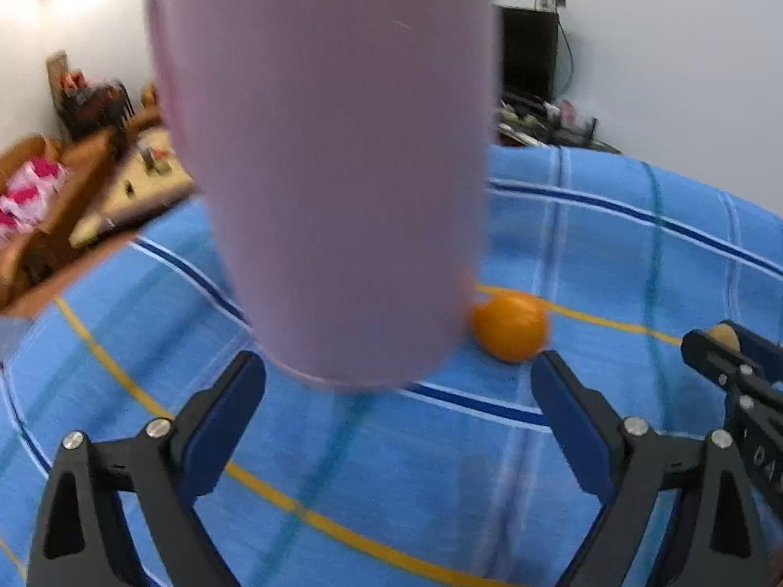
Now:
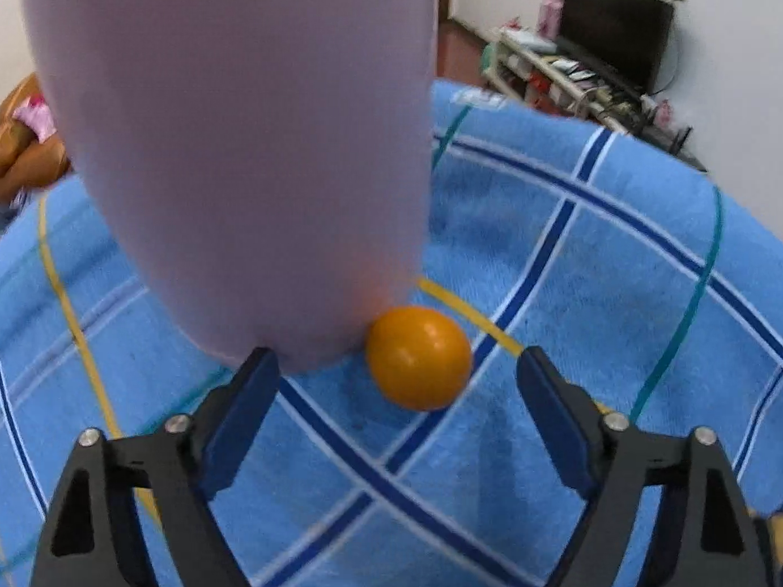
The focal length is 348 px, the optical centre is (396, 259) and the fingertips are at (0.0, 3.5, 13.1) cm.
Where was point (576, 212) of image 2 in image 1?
[562, 208]
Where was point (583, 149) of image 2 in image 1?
[549, 165]
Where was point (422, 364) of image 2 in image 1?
[523, 327]
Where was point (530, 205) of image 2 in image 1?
[527, 213]
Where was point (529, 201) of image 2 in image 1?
[526, 211]
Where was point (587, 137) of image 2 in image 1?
[548, 156]
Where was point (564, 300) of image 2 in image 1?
[574, 267]
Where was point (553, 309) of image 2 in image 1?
[569, 275]
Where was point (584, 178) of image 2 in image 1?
[559, 184]
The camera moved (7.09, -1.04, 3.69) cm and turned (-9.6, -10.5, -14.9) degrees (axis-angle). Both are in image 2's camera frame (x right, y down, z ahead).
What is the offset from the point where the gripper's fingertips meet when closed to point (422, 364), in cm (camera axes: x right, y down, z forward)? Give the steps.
In image 1: (523, 327)
Lens distortion: small
With the camera's turn undone = (523, 327) rotated by (9.6, 10.5, 14.9) degrees = (580, 312)
Disparity in x = 580 - 422 = 158 px
Pixels from centre = 580 - 396 = 184 px
Depth = (focal length * move right - pixels from centre * move ahead) / disparity = (348 * 7.09 - 184 * 3.69) / 158 = (2467.32 - 678.96) / 158 = 1788.36 / 158 = 11.3 cm
Right of the camera: about 0.9 cm
Down from the camera: about 3.6 cm
From the fingertips = (right, down, depth) - fingertips = (0.9, 3.6, 11.3) - (0.0, 3.5, 13.1) = (0.9, 0.1, -1.8) cm
Between the fingers? yes
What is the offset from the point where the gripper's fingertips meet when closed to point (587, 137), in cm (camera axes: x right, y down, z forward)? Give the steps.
In image 1: (548, 156)
Lens distortion: large, but it mostly cancels out here
With the camera's turn undone = (548, 156) rotated by (9.6, 10.5, 14.9) degrees = (679, 134)
Disparity in x = 679 - 587 = 92 px
Pixels from centre = 679 - 396 = 283 px
Depth = (focal length * move right - pixels from centre * move ahead) / disparity = (348 * 7.09 - 283 * 3.69) / 92 = (2467.32 - 1044.27) / 92 = 1423.05 / 92 = 15.5 cm
Right of the camera: about 10.0 cm
Down from the camera: about -6.4 cm
From the fingertips = (right, down, depth) - fingertips = (10.0, -6.4, 15.5) - (0.0, 3.5, 13.1) = (10.0, -9.9, 2.4) cm
Between the fingers? no
